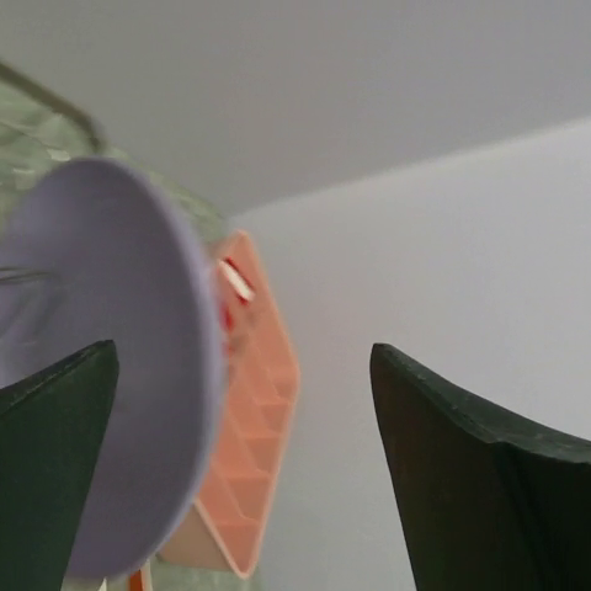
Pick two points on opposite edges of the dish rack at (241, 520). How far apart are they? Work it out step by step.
Physical size ≈ 33.5 cm
Opposite edges: (212, 568), (264, 274)
Apparent size = sqrt((264 - 212)^2 + (568 - 274)^2) = 299 px
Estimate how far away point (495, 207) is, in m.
0.609
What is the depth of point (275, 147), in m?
0.587
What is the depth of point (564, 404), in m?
0.559
